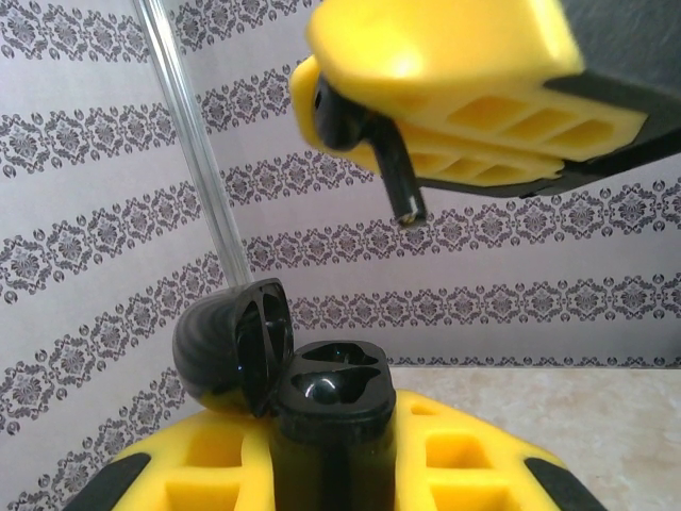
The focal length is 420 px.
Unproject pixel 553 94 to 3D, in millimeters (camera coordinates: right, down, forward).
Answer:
(35, -26, 66)

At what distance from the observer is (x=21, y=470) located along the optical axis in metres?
0.467

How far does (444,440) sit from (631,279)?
0.647 metres

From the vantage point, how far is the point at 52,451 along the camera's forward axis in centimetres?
49.8

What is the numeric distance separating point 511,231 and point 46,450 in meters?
0.675

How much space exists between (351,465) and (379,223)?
63.3 cm

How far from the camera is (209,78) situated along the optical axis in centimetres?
70.3

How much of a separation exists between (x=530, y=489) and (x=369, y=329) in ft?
2.382

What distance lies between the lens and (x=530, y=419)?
0.524m

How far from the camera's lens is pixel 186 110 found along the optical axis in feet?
2.364

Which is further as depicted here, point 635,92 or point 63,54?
point 63,54

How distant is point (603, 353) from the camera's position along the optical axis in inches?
25.05

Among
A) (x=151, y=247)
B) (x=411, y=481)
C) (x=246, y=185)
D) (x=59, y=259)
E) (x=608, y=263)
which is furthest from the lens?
(x=246, y=185)

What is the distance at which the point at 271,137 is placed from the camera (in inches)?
27.71

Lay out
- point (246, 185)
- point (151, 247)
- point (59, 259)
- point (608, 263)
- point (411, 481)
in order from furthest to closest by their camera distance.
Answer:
point (246, 185)
point (151, 247)
point (608, 263)
point (59, 259)
point (411, 481)

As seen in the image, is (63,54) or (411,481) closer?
(411,481)

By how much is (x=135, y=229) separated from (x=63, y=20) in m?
0.296

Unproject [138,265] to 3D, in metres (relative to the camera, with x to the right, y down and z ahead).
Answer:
(-0.297, 0.010, 0.637)

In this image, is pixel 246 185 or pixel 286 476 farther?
pixel 246 185

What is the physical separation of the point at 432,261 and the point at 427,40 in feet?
2.099

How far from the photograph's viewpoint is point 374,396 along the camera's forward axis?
7.7 centimetres

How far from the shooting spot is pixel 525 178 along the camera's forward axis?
0.105m

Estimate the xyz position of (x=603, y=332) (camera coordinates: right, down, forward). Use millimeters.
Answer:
(409, 111, 626)
